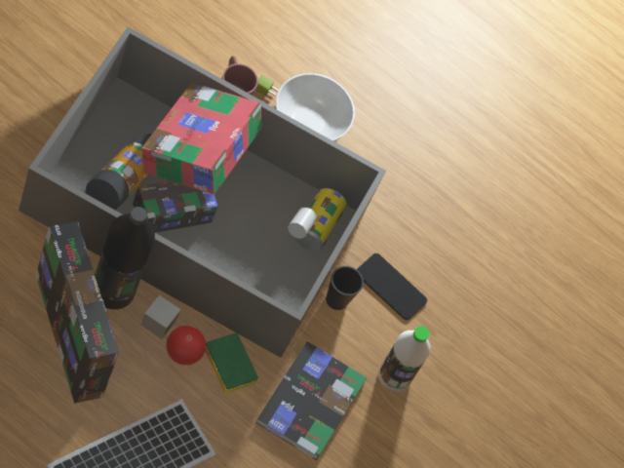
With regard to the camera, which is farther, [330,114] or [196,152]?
[330,114]

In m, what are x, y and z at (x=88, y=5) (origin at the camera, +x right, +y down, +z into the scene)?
(-0.475, -0.485, 4.566)

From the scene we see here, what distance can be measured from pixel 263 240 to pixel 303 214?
119 mm

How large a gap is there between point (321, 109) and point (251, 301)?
59.0 centimetres

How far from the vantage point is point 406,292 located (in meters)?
4.40

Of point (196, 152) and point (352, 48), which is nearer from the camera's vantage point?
point (196, 152)

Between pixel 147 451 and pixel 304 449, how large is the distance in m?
0.31

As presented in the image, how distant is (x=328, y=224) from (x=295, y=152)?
0.17 metres

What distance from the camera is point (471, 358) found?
4372 millimetres

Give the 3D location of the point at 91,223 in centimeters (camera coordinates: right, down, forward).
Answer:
(-43.1, -2.0, 420.2)

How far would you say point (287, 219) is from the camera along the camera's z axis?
14.513ft

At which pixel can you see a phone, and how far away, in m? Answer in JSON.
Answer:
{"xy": [392, 287], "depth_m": 4.399}

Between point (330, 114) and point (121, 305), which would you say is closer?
point (121, 305)

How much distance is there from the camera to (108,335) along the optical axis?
3.98 metres

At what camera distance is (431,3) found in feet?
15.69

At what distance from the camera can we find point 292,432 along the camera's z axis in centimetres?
417.6

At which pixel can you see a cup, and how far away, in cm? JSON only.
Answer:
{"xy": [343, 287], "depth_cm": 435.8}

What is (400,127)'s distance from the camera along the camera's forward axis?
4604 millimetres

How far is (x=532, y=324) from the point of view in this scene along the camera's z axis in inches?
175.01
